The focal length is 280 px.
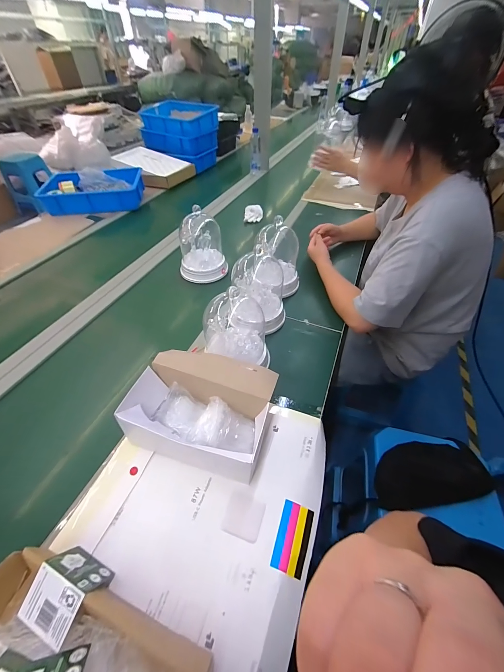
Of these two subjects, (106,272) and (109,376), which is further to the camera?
(106,272)

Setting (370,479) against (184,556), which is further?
(370,479)

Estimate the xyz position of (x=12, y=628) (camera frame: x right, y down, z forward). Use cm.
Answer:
(-29.3, 35.8, 33.7)

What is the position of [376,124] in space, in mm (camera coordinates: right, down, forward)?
(297, -505, 658)

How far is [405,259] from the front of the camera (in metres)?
0.618

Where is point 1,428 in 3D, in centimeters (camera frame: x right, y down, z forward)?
(-57.5, 21.2, 63.1)

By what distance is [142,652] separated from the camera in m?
0.312

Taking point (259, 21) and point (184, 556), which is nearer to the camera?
point (184, 556)

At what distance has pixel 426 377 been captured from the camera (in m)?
1.705

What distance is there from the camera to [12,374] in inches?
25.15

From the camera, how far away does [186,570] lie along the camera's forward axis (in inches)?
15.35

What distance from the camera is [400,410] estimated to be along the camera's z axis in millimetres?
1169

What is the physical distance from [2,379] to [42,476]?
308 mm

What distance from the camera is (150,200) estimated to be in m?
1.412

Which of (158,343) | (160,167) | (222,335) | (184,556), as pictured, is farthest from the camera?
(160,167)

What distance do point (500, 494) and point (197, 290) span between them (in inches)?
57.72

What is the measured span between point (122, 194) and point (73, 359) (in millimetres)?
833

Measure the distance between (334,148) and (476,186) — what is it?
2.985 ft

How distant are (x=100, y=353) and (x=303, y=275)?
67.4cm

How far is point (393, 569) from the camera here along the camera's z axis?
0.103m

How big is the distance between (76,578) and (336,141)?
1.659 m

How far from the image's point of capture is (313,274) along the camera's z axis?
34.67 inches

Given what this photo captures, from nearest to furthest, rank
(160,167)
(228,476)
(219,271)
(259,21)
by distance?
(228,476) < (219,271) < (259,21) < (160,167)
